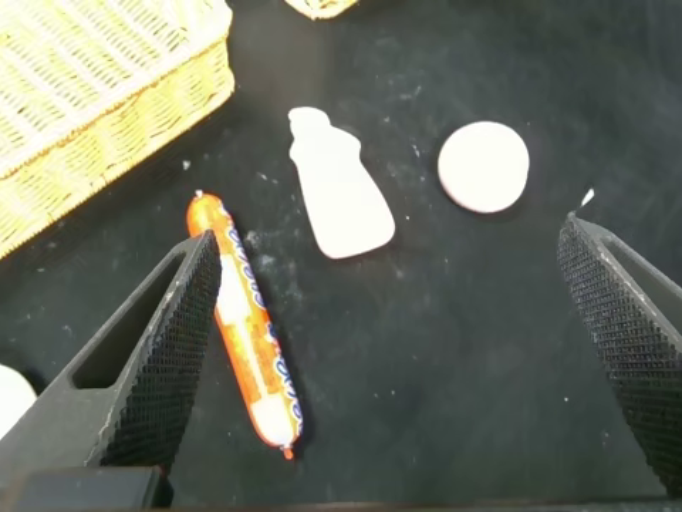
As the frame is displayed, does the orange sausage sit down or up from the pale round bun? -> down
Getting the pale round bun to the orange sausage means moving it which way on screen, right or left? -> left
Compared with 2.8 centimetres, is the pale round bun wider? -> yes
